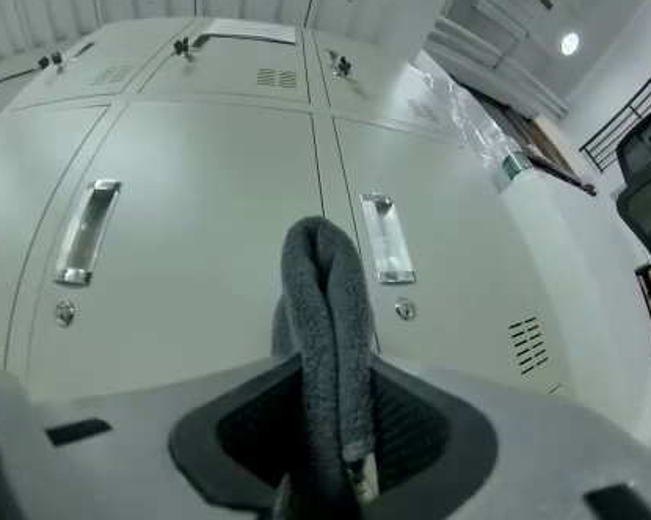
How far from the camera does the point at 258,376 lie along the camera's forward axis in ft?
0.268

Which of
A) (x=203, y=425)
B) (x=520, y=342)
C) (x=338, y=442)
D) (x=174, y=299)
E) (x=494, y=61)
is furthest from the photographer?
(x=494, y=61)

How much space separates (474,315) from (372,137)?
10.79 inches

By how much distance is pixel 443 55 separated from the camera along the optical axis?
8.820ft

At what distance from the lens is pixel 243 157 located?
0.241 metres

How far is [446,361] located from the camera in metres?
0.203

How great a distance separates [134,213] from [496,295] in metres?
0.401

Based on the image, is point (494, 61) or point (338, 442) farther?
point (494, 61)

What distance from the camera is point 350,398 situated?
8.7cm

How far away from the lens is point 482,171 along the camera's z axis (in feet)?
1.203

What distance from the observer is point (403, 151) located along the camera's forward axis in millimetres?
321

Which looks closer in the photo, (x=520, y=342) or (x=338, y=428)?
(x=338, y=428)

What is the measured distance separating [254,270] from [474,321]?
229 mm

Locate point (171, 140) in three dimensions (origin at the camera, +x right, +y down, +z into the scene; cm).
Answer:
(-18.0, -13.5, 22.7)

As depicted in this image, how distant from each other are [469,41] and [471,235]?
4682 millimetres

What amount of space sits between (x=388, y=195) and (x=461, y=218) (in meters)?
0.115

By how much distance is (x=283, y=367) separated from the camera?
0.295 ft

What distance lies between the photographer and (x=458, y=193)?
1.032 feet

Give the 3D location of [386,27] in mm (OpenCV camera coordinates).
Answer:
(391, -1510, 1096)

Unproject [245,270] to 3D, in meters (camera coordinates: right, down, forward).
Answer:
(-0.067, 0.009, 0.193)

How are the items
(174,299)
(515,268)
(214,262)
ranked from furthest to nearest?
(515,268) > (214,262) > (174,299)

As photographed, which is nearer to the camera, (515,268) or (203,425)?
(203,425)

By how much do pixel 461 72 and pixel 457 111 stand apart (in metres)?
4.179
